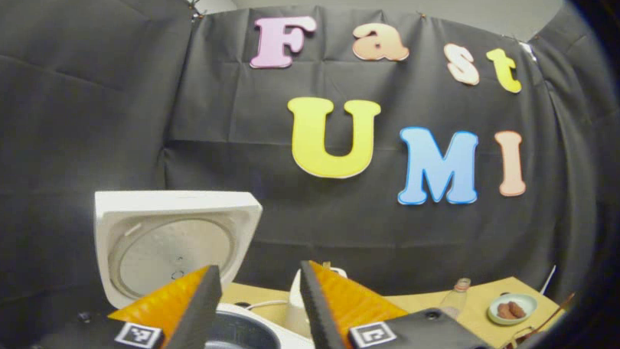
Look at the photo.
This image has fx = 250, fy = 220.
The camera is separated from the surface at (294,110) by 34.8in.
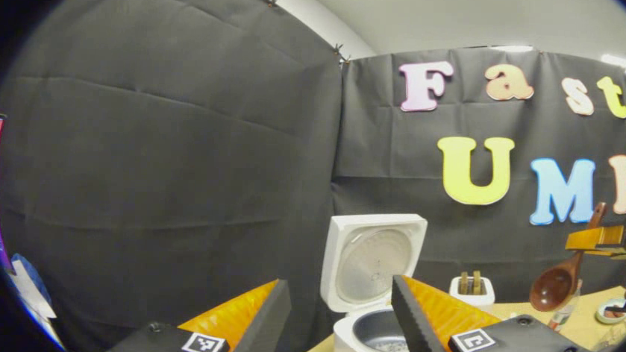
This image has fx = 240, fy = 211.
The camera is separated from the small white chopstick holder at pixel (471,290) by 19.8in.
